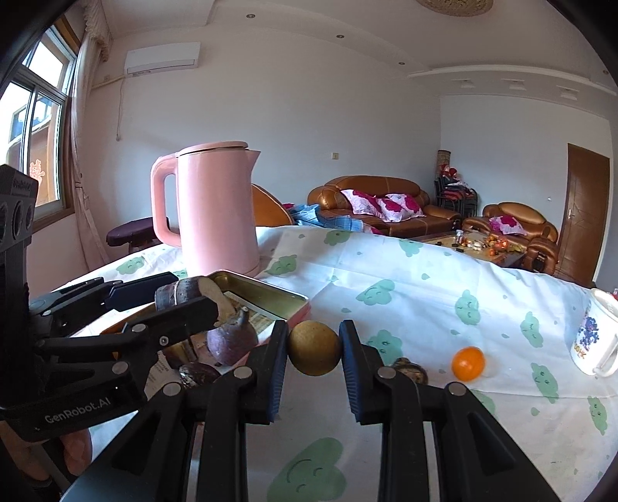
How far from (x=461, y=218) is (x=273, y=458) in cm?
382.4

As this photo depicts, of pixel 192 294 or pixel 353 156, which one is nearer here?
pixel 192 294

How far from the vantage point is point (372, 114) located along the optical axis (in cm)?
280.3

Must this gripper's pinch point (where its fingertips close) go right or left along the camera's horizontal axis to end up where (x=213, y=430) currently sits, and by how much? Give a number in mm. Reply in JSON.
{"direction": "left", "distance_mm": 28}

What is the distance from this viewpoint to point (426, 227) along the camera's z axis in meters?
2.562

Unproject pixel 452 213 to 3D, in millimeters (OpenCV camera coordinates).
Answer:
(2115, -790, 3042)

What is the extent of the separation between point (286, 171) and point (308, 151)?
36.6 centimetres

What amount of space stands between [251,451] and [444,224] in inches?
129.05

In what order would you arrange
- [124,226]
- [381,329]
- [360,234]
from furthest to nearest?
1. [124,226]
2. [360,234]
3. [381,329]

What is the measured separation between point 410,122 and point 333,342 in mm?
4260

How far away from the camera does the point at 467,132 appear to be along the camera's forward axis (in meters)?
3.131

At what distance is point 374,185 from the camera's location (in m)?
2.877

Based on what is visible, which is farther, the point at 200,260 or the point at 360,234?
the point at 360,234

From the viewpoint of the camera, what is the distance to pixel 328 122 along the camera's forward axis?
100.44 inches

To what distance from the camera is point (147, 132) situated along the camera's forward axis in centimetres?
161.6

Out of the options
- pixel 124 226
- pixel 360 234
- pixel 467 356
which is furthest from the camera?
pixel 124 226

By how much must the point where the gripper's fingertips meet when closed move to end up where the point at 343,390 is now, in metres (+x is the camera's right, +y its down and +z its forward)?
(0.027, 0.076, 0.063)

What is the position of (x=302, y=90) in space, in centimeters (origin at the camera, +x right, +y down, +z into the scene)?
(-11.2, -207.7, 223.7)

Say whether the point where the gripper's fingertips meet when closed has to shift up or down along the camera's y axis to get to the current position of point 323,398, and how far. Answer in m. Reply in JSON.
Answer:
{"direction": "down", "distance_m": 0.079}

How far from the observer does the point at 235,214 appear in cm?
34.8

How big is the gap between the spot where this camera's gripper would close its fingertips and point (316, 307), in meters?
0.189

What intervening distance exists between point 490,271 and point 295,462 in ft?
1.239

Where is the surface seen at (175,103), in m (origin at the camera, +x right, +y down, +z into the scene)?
(-1.350, -1.611, 1.647)

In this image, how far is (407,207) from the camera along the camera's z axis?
2761 mm

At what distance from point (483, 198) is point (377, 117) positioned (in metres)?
2.298

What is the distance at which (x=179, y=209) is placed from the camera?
13.57 inches
